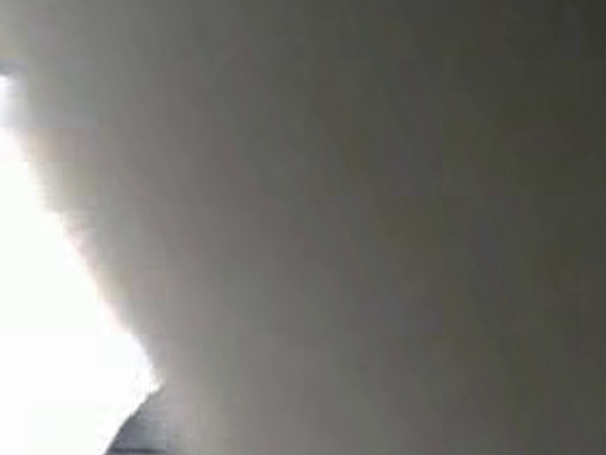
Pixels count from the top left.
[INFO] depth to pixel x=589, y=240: 0.042 m
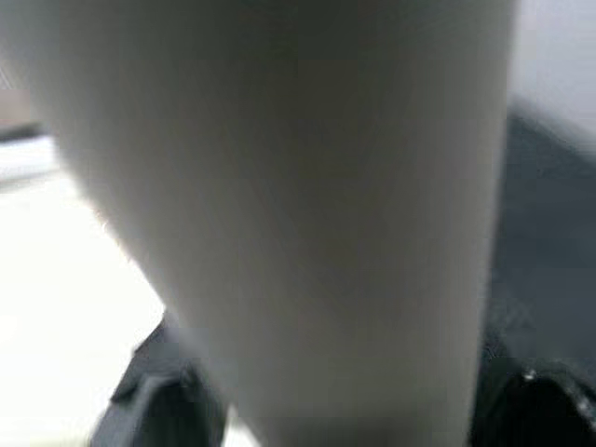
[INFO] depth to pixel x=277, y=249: 0.045 m
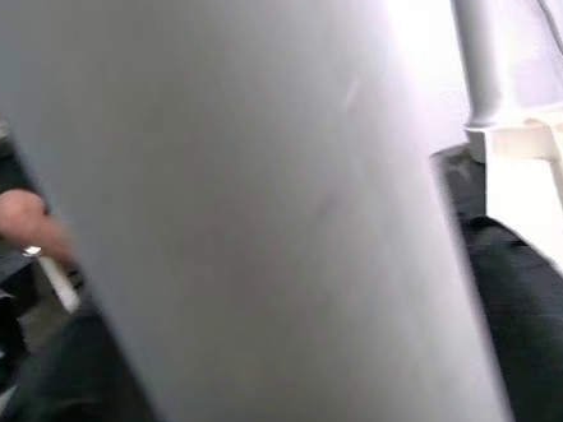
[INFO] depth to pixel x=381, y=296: 0.062 m
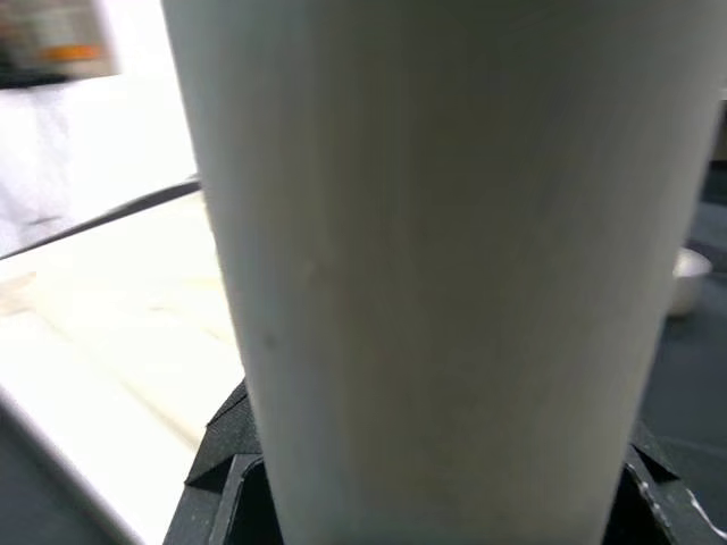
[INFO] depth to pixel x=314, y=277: 0.049 m
